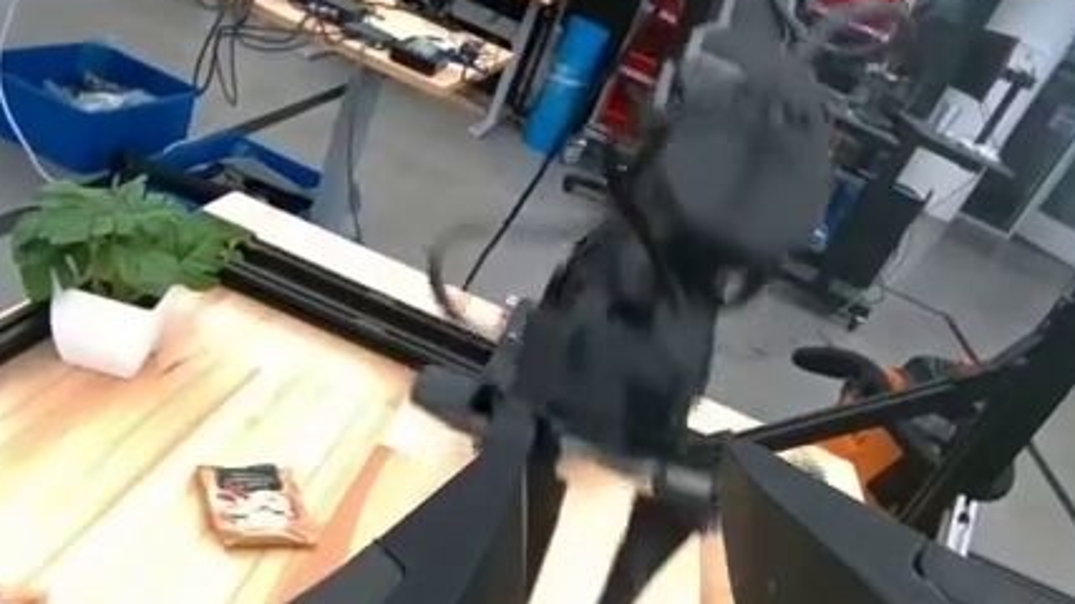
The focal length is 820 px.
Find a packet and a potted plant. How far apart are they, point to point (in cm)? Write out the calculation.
Packet: at (258, 514), depth ≈ 52.3 cm
Potted plant: at (119, 245), depth ≈ 52.5 cm
Offset in the image plane ≈ 19.6 cm
Depth offset = 52.5 - 52.3 = 0.2 cm
Distance = √(offset in the image plane² + depth offset²) = √(19.6² + 0.2²) = 19.6 cm
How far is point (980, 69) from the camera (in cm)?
360.9
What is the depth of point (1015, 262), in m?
4.990
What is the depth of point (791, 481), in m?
0.089
